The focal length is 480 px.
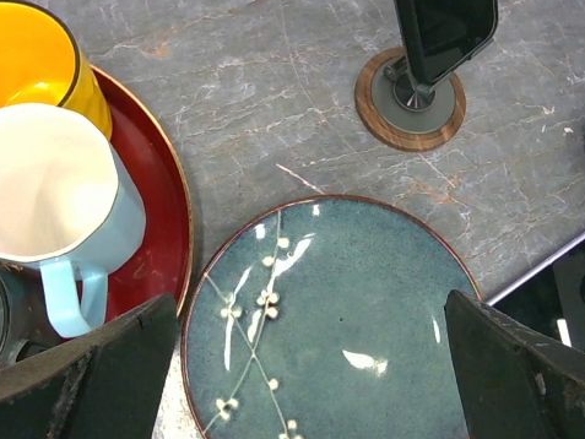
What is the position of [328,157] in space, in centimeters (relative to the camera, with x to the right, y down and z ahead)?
(2.8, -4.9, 38.3)

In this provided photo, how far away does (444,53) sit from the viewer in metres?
0.317

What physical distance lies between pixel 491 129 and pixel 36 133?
33.6 cm

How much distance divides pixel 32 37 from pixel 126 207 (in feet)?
0.435

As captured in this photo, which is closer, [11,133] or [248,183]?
[11,133]

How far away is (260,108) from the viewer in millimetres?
389

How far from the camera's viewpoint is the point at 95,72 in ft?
1.171

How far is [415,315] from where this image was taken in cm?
34.3

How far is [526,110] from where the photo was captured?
0.410m

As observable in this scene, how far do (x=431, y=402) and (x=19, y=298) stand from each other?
26.5cm

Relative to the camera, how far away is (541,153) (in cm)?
40.0

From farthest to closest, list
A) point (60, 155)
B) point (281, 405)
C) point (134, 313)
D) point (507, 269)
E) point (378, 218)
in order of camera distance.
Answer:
point (507, 269) → point (378, 218) → point (281, 405) → point (60, 155) → point (134, 313)

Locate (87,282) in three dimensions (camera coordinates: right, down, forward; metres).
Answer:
(-0.121, 0.037, 0.288)

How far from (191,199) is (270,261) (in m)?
0.078

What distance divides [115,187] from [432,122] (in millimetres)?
256

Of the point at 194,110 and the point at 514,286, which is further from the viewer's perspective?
the point at 194,110

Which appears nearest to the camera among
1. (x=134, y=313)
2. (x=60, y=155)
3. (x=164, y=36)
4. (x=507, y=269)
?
(x=134, y=313)

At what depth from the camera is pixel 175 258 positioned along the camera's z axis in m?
0.340

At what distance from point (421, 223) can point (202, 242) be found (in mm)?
160

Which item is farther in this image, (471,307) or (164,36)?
(164,36)

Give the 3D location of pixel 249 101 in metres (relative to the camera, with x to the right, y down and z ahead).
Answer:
(-0.034, -0.094, 0.390)

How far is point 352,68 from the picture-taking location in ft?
1.333

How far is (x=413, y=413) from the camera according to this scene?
1.057 ft
